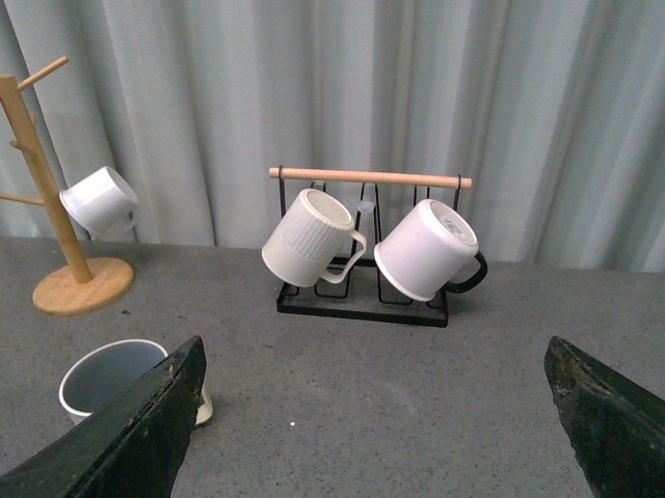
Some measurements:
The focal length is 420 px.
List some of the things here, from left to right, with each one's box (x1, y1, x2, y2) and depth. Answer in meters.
- wooden mug tree: [0, 57, 134, 315]; 0.595 m
- white mug: [58, 339, 213, 425]; 0.368 m
- white mug: [59, 166, 138, 234]; 0.531 m
- white mug: [262, 189, 367, 287]; 0.470 m
- black mug rack: [270, 166, 487, 328]; 0.586 m
- white mug: [374, 199, 487, 302]; 0.457 m

